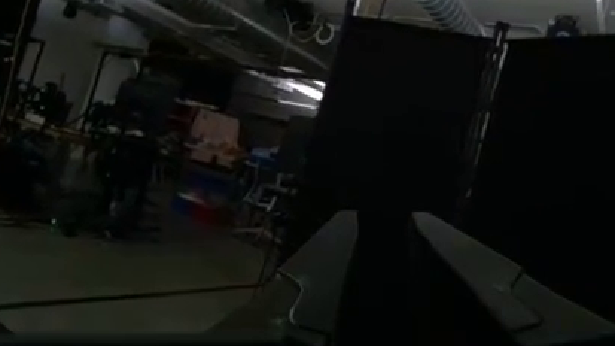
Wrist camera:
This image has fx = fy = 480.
Need depth of pixel <145, 123> from the camera. (Unit: feet) No need to be exact. Format: JSON
Answer: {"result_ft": 15}
I'm trying to tell which is farther from the camera, pixel <167, 36> or pixel <393, 129>. Format: JSON
Answer: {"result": "pixel <167, 36>"}
What distance is there between pixel <393, 129> and pixel <145, 123>, in feet? No need to be exact. Format: JSON
Answer: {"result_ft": 12}
From the camera's viewpoint, is pixel <353, 49> closer in than pixel <84, 70>? Format: JSON
Answer: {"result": true}
For this image, determine the depth of pixel <374, 90>. (Unit: feet) No need to be exact. Format: JSON
Answer: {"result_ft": 5}
What depth would a depth sensor at the camera report for pixel <350, 170>, in feet? No need to be exact. Format: JSON
Answer: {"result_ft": 5}
